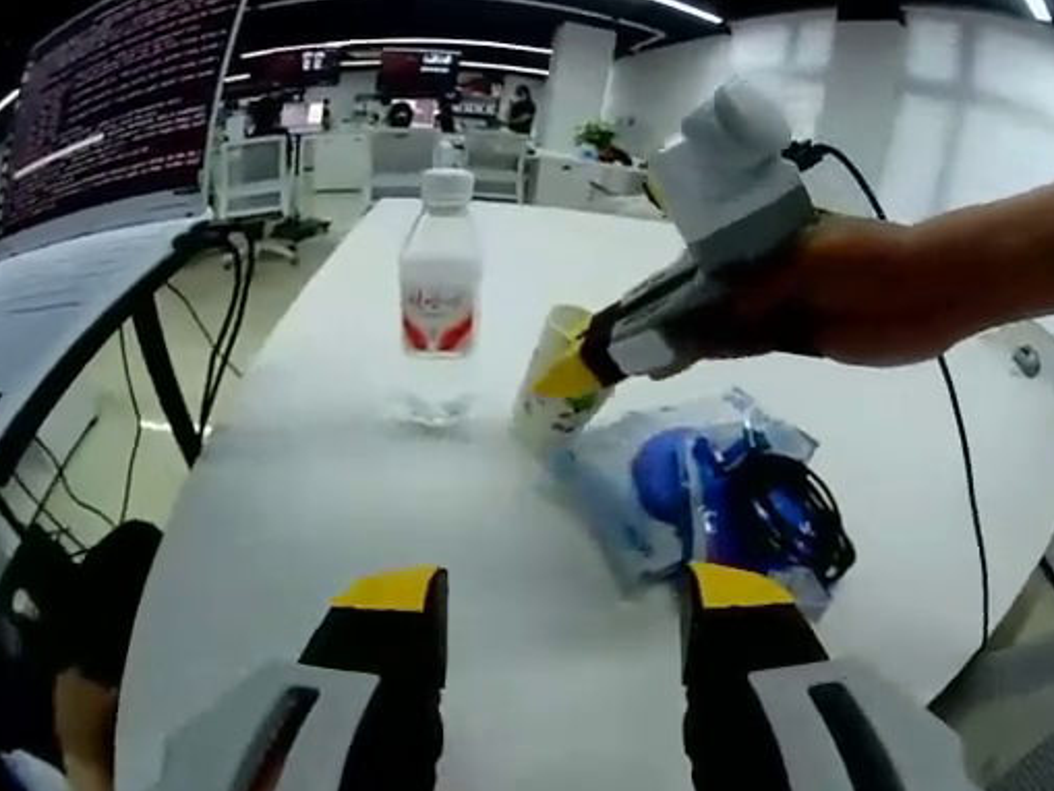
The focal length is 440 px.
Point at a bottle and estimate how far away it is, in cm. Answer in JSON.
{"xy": [440, 255], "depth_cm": 25.0}
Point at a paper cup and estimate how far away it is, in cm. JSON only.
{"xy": [545, 423], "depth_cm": 28.7}
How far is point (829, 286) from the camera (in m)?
0.162
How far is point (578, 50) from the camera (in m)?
4.787
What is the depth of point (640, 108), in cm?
514.7
